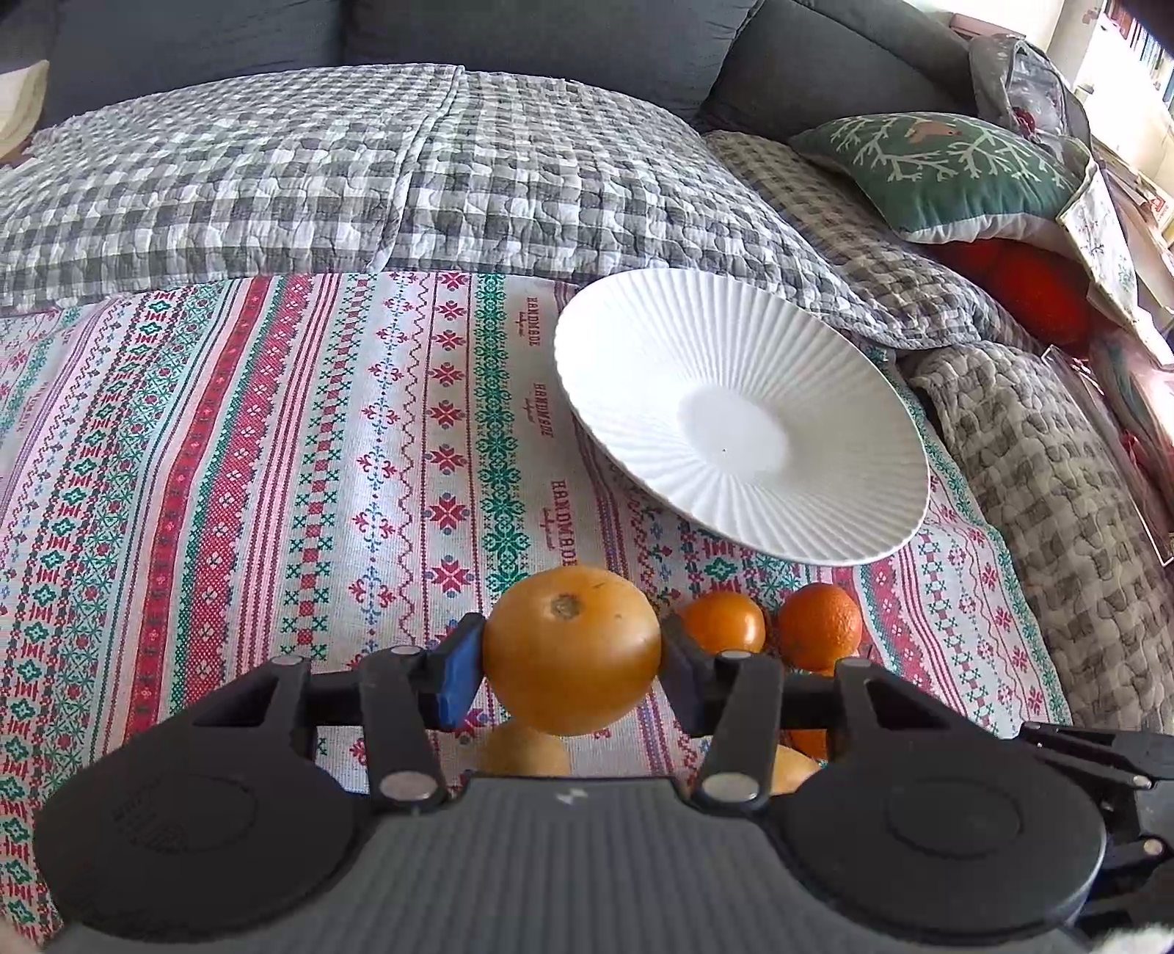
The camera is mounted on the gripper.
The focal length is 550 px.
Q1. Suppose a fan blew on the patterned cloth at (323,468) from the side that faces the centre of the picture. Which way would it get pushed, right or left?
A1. left

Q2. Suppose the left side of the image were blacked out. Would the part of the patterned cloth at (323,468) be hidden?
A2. yes

